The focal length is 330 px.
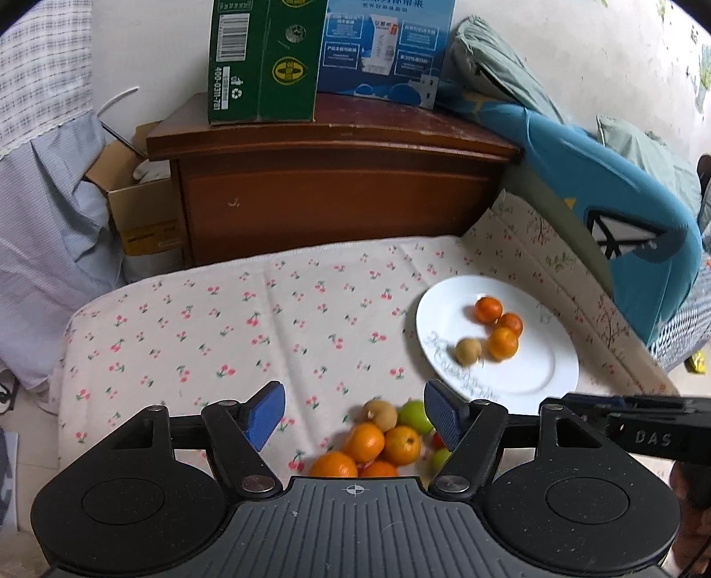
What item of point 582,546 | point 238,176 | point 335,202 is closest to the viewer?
point 582,546

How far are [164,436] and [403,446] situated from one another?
0.639 ft

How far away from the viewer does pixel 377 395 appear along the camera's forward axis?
291 mm

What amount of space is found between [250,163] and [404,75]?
14.19 inches

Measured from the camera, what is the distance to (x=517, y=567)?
36mm

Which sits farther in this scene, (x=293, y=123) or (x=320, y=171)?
(x=320, y=171)

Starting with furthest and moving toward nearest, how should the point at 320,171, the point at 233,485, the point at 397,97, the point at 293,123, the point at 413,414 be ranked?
1. the point at 397,97
2. the point at 320,171
3. the point at 293,123
4. the point at 413,414
5. the point at 233,485

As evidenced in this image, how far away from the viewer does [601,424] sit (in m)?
0.147

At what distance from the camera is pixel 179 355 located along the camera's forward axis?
285 millimetres

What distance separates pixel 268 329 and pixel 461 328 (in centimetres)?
21.0

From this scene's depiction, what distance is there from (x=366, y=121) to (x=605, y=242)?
1.056 ft

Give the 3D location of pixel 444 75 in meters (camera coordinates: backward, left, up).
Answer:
(-0.563, -0.188, 0.497)

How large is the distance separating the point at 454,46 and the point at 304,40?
0.318 metres

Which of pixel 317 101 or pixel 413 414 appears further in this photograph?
pixel 317 101

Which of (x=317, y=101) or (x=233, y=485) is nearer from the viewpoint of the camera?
(x=233, y=485)

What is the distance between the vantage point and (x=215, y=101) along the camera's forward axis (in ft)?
0.897

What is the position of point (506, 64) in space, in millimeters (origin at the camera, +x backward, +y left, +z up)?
(-403, -251, 409)

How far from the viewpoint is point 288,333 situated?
32.6 centimetres

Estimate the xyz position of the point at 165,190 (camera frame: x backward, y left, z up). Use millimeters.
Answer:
(-436, 300, 185)

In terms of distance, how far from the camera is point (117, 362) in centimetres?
26.3

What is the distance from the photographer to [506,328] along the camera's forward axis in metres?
0.341

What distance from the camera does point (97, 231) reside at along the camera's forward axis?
411mm

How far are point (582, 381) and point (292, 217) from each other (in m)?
0.416
